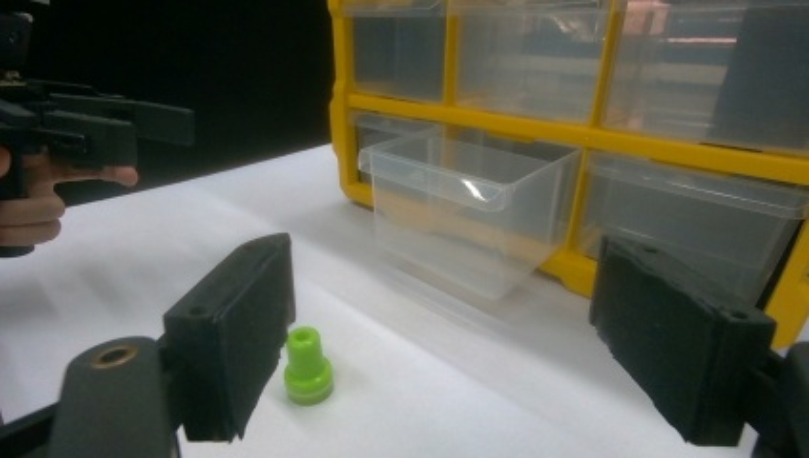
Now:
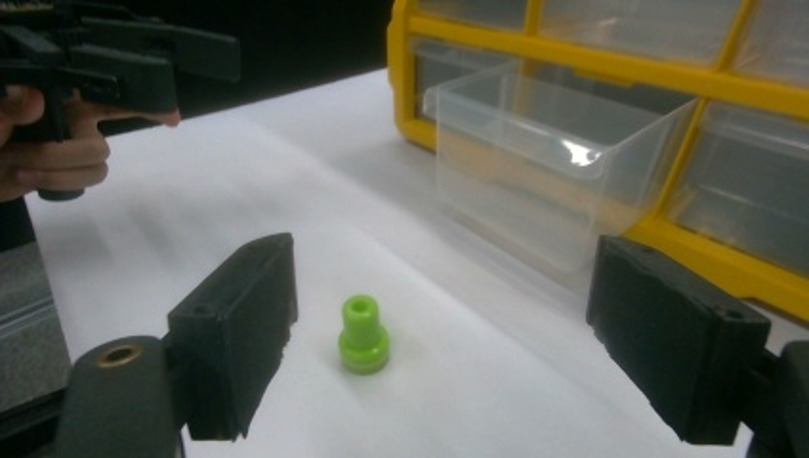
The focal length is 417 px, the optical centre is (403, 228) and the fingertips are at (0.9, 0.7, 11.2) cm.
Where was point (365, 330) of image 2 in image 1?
[308, 358]
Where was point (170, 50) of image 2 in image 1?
[131, 120]
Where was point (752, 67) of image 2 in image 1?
[618, 124]
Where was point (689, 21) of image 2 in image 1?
[566, 91]
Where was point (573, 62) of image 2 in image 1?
[483, 124]
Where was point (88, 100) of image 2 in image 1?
[54, 157]
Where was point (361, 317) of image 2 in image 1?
[304, 345]
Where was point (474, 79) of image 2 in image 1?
[403, 141]
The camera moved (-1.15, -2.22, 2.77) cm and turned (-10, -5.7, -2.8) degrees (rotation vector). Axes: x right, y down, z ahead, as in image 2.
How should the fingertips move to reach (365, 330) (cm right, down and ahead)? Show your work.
Match in image 1: (308, 358)
Lens distortion: small
With the camera's turn undone = (308, 358) rotated by (10, 5.7, 2.8) degrees = (349, 276)
Disparity in y = 276 - 330 = -54 px
Pixels from centre = 276 - 228 = 48 px
Depth = (focal length * move down - pixels from centre * move ahead) / disparity = (417 * (-2.22) - 48 * 2.77) / (-54) = (-925.74 - 132.96) / (-54) = -1058.7 / (-54) = 19.6 cm
Right of the camera = (x - centre x) * depth / focal length = (365 - 403) * 19.6 / 417 = -1.8 cm
Down from the camera = (y - centre y) * depth / focal length = (330 - 228) * 19.6 / 417 = 4.8 cm
From the fingertips = (right, down, depth) - fingertips = (-1.8, 4.8, 19.6) - (0.9, 0.7, 11.2) = (-2.7, 4.1, 8.4) cm
Would the fingertips close on that exact spot? no
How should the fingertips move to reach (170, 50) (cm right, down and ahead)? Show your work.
Match in image 1: (131, 120)
Lens distortion: small
With the camera's turn undone = (131, 120) rotated by (10, 5.7, 2.8) degrees = (179, 34)
Disparity in y = 34 - 50 = -16 px
Pixels from centre = 34 - 228 = -194 px
Depth = (focal length * move down - pixels from centre * move ahead) / disparity = (417 * (-2.22) - (-194) * 2.77) / (-16) = (-925.74 - (-537.38)) / (-16) = -388.36 / (-16) = 24.3 cm
Right of the camera ≈ -13.7 cm
Down from the camera ≈ -10.5 cm
From the fingertips = (right, down, depth) - fingertips = (-13.7, -10.5, 24.3) - (0.9, 0.7, 11.2) = (-14.6, -11.2, 13.1) cm
Would the fingertips close on that exact spot? no
